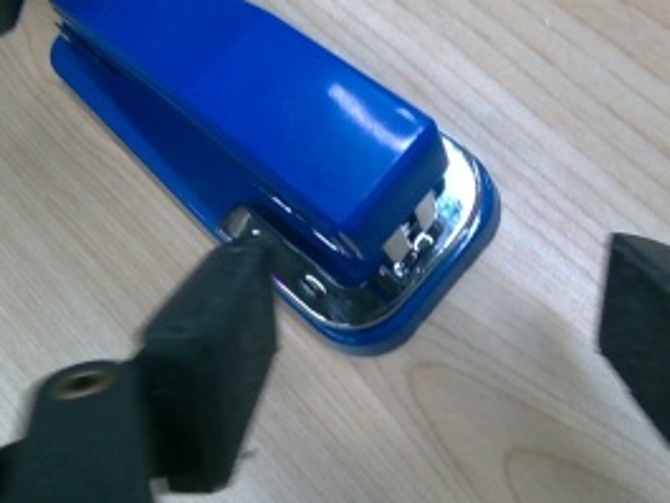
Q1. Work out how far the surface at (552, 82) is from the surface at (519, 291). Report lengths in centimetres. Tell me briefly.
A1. Roughly 5.9 cm.

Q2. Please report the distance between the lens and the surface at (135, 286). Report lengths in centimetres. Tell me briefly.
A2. Estimated at 15.4 cm.

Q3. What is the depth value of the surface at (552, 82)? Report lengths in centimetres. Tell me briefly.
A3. The camera is 14.2 cm from the surface at (552, 82).

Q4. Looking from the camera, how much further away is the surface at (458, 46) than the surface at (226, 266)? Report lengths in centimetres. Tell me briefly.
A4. About 6.4 cm.

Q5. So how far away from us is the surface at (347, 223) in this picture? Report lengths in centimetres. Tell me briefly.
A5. The camera is 8.1 cm from the surface at (347, 223).

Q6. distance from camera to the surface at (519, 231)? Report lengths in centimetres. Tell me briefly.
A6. About 13.5 cm.

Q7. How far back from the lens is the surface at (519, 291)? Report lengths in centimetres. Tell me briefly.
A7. Estimated at 13.1 cm.

